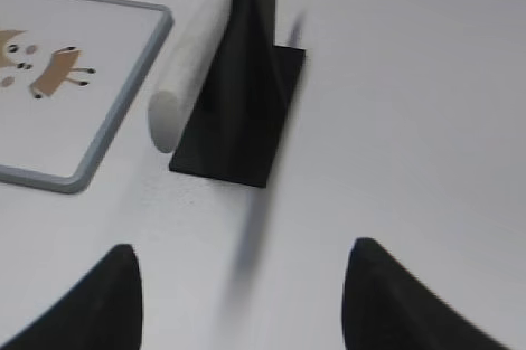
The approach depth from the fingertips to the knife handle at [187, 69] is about 173 millimetres.
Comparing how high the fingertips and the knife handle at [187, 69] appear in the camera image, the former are lower.
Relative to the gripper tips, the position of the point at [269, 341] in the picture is lower.
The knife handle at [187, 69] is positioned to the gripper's left.
